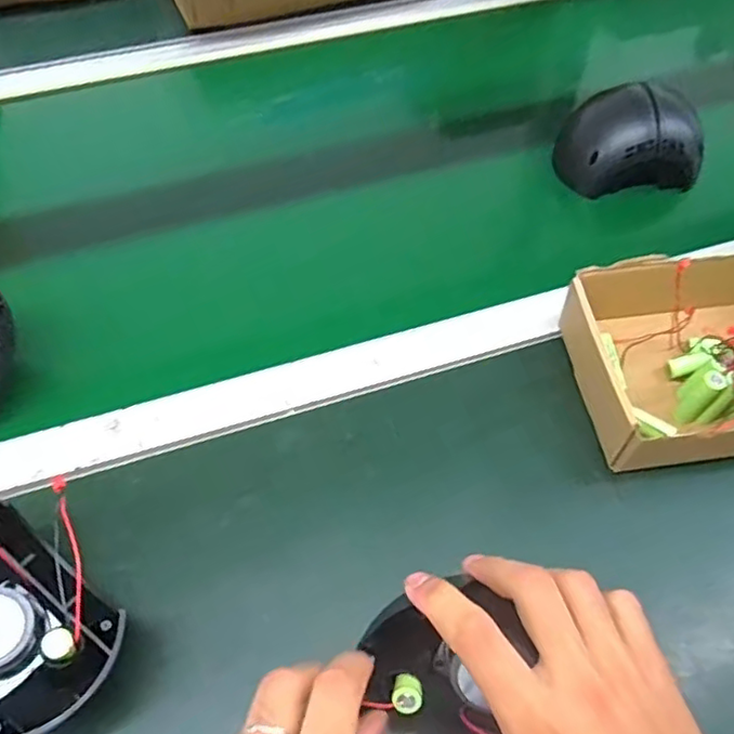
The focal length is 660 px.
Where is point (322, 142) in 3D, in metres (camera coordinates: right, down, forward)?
(-0.063, -0.315, 0.989)

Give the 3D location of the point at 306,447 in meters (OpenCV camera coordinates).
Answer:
(-0.042, 0.059, 0.460)

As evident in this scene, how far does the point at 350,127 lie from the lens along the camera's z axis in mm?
973

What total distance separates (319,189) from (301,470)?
680 mm

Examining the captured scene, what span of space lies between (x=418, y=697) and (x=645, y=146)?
0.496 m

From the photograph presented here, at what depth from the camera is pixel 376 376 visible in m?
0.491

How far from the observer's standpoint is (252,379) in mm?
495

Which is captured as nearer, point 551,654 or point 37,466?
point 551,654

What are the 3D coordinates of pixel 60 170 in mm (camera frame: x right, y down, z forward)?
(-391, -245, 888)

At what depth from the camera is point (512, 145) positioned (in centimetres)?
96.5

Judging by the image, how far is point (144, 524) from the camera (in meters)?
0.419

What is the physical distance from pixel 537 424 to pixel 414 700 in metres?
0.229

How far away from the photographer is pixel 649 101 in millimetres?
593

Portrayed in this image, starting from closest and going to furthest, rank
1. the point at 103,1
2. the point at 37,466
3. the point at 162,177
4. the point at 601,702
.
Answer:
the point at 601,702 → the point at 37,466 → the point at 103,1 → the point at 162,177

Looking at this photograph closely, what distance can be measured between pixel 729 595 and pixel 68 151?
88.3 centimetres

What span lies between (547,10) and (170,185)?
0.554 m

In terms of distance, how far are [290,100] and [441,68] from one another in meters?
0.207

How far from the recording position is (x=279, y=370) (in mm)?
495

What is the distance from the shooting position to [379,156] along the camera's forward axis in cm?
99.7

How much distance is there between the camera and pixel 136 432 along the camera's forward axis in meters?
0.470

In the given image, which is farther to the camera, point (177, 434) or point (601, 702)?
point (177, 434)

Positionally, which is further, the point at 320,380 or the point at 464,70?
the point at 464,70

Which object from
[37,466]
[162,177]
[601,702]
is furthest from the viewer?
[162,177]
